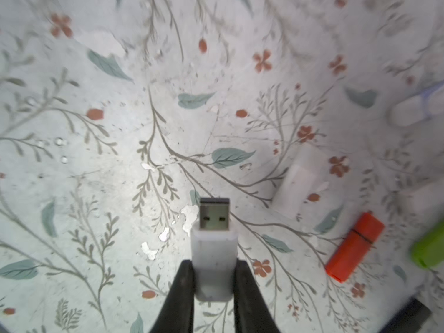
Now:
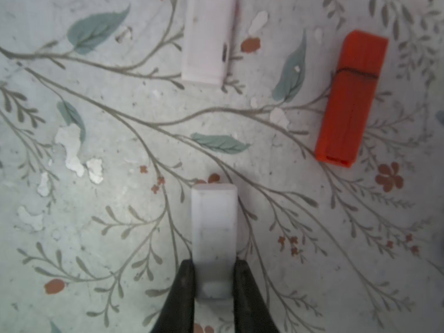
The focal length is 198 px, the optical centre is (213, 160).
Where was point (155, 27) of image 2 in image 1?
[265, 168]
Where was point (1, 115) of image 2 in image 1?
[153, 185]
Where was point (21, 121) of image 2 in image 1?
[164, 193]
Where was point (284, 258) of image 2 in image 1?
[288, 316]
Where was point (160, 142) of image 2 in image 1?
[243, 232]
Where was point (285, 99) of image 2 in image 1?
[321, 233]
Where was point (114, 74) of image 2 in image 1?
[231, 186]
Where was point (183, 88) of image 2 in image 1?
[267, 207]
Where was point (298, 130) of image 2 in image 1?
[321, 251]
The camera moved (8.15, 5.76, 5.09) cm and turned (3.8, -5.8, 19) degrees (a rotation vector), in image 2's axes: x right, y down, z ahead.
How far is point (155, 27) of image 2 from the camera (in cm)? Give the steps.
Same point in image 1: (265, 168)
Lens distortion: small, but non-square pixels can throw off triangulation
Estimated depth ≈ 9.2 cm
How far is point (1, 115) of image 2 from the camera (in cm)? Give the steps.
Same point in image 1: (153, 185)
Lens distortion: small
Corrected for the turn = (153, 185) rotated by (-3.8, 5.8, -19) degrees = (187, 212)
Shift in x = 187 − 1 = 186 px
Pixels from centre = 187 − 213 = -26 px
Depth = (focal length × move right − pixels from centre × move ahead) ÷ shift = (198 × 8.15 − (-26) × 5.09) ÷ 186 = (1613.7 − (-132.34)) ÷ 186 = 1746.04 ÷ 186 = 9.4 cm
